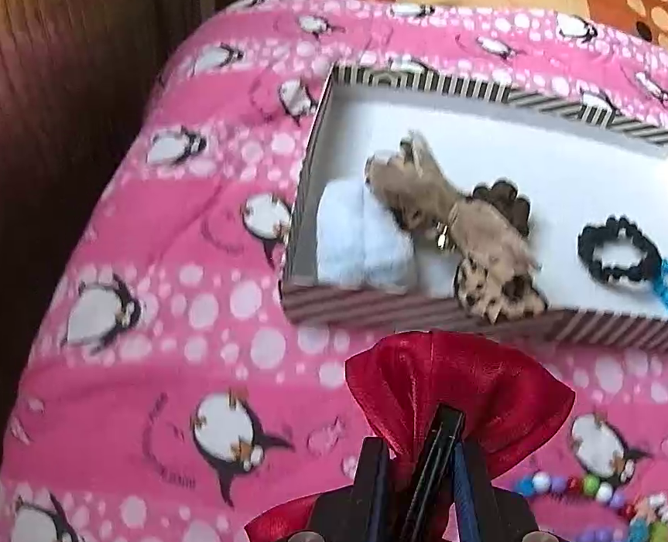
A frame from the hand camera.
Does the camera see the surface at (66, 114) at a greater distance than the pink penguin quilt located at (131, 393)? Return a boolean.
true
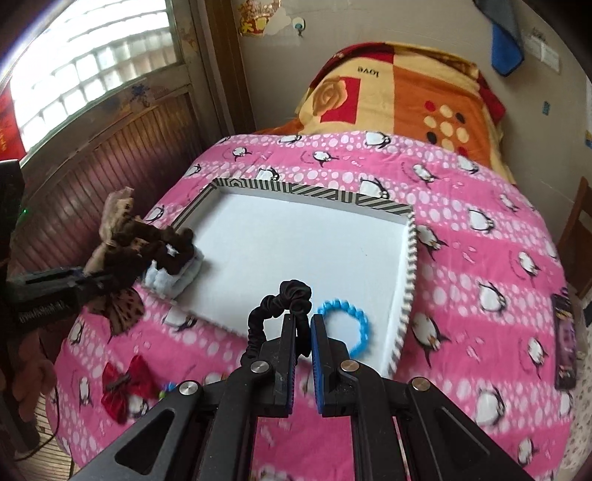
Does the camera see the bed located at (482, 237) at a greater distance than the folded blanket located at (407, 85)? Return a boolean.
false
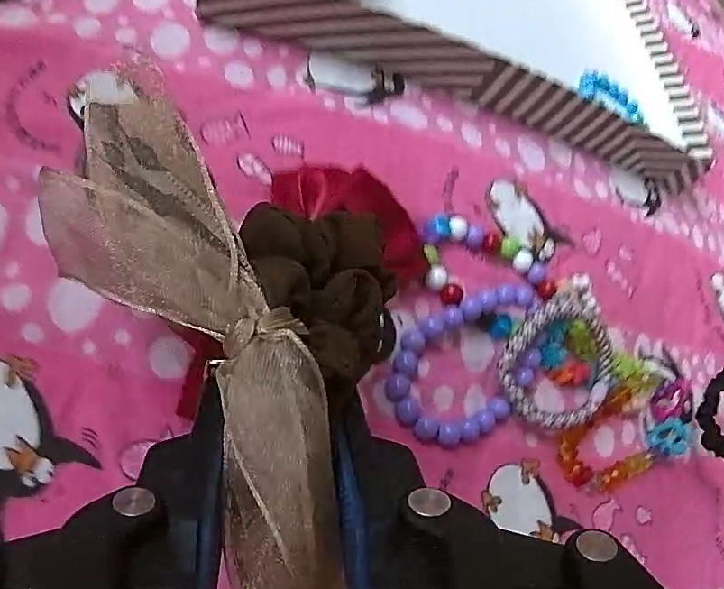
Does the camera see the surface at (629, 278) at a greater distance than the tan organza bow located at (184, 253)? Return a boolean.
true
